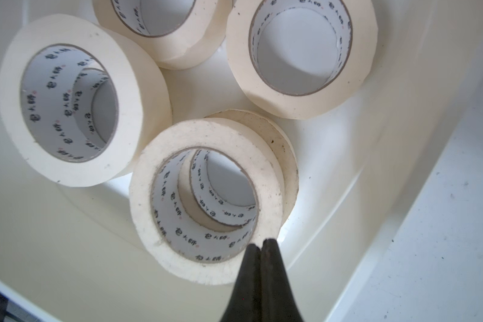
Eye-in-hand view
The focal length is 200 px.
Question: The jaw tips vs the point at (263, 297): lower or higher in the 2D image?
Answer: higher

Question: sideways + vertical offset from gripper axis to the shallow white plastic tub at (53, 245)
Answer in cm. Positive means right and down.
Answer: [-19.7, 8.1]

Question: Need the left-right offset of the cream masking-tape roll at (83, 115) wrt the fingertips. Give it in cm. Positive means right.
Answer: -17.8

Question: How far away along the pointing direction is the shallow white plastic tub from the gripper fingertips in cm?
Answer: 6.7

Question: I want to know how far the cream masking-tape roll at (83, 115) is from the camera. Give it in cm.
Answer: 20.3

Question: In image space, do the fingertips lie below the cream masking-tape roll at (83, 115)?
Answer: yes

